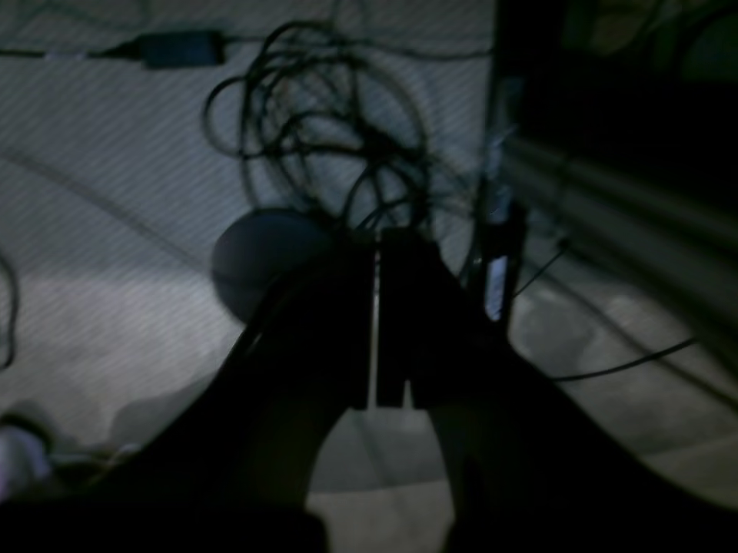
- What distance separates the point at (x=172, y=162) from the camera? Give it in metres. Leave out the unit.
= 0.271
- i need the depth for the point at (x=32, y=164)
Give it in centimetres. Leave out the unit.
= 28.3
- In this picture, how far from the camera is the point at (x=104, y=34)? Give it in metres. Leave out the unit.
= 0.245
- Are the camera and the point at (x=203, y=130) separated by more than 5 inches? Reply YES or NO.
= YES
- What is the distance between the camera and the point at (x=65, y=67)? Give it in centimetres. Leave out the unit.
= 25.5
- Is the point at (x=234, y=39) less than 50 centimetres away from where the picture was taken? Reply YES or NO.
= YES
